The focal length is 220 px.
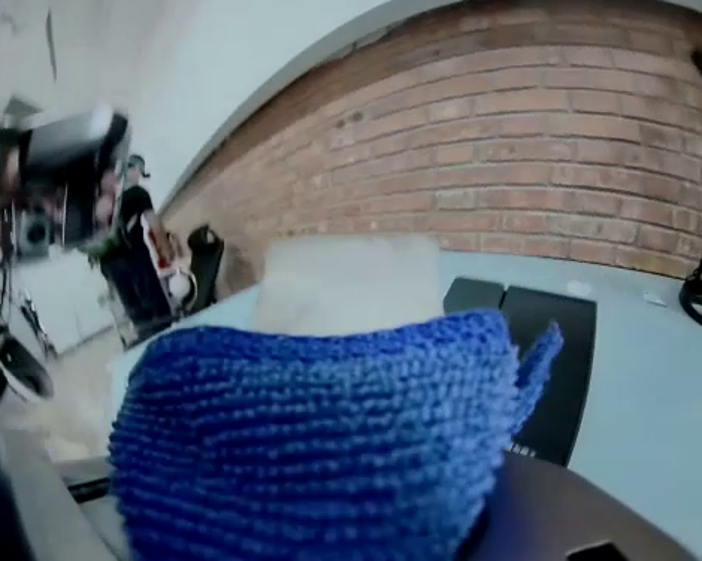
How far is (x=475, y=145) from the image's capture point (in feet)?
1.64

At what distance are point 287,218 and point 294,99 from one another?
20.31 inches

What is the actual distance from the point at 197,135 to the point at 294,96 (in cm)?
71.9

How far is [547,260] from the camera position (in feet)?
1.54

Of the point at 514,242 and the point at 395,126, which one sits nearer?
the point at 514,242

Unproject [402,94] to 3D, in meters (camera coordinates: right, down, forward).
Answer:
(0.148, -0.534, 0.550)

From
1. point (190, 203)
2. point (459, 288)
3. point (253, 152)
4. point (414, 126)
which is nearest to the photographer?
point (459, 288)

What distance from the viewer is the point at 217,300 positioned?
2.23 metres

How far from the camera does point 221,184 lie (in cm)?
132.2

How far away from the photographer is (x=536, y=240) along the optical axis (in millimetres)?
485

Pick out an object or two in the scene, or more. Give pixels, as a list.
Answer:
- cloth (315, 476)

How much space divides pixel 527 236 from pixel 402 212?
364mm

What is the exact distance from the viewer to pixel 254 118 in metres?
0.93

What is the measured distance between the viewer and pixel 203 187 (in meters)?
1.51

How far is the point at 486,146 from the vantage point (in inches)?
19.08

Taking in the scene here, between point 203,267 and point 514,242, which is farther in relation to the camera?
point 203,267

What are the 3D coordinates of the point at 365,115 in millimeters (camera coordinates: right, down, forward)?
(47, -525, 641)

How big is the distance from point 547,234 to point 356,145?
0.62 meters
